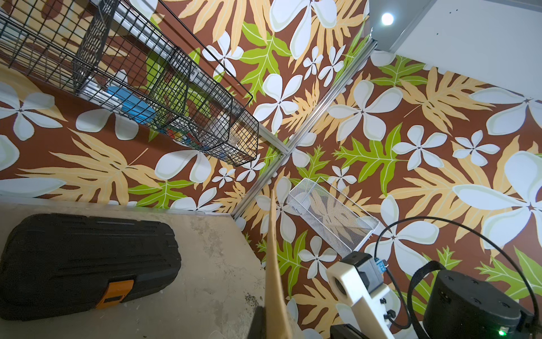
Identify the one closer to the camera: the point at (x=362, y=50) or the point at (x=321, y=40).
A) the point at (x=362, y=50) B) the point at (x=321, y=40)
B

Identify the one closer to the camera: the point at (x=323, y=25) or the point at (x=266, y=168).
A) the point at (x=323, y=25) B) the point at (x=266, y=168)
A

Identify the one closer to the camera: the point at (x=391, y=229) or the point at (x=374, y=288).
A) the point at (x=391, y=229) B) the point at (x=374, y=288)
B

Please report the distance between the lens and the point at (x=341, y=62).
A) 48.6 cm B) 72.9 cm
B

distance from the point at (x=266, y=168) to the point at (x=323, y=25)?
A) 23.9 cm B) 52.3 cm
B

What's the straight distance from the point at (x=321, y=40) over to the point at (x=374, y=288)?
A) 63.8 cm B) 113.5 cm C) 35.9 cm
A

